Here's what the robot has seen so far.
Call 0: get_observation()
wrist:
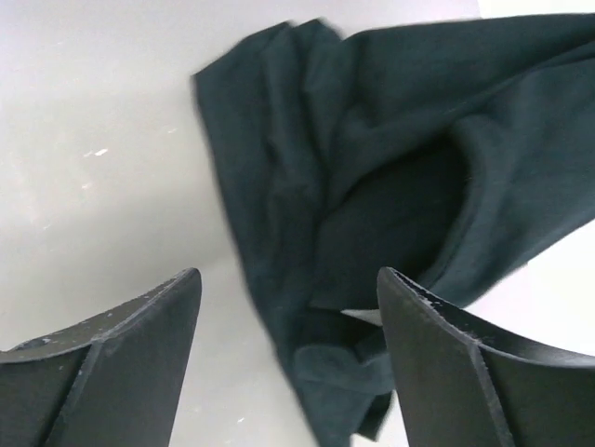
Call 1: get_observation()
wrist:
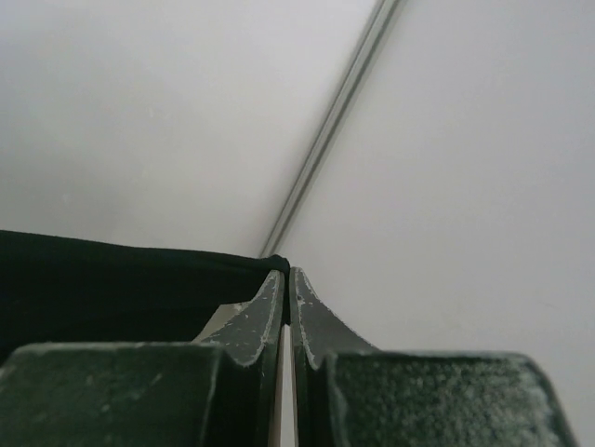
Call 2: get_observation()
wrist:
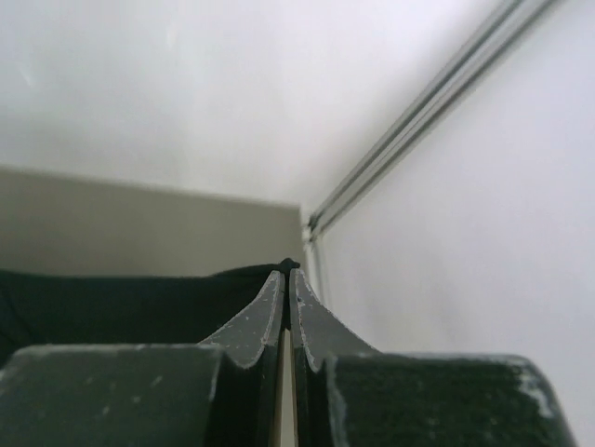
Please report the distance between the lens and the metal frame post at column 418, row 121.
44.7 centimeters
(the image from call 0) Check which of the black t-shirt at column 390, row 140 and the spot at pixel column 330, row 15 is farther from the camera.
the spot at pixel column 330, row 15
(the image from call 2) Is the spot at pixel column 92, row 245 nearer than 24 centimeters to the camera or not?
no
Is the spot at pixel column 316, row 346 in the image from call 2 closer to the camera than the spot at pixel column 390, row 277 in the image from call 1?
yes
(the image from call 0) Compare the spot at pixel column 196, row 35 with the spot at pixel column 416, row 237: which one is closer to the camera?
the spot at pixel column 416, row 237
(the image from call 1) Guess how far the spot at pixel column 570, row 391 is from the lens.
27.0 centimeters
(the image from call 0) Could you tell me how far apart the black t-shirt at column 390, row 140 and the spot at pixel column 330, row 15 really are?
16.1 centimeters
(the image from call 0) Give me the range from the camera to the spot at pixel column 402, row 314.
11.6 centimeters
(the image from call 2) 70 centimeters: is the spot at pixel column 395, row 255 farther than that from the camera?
no
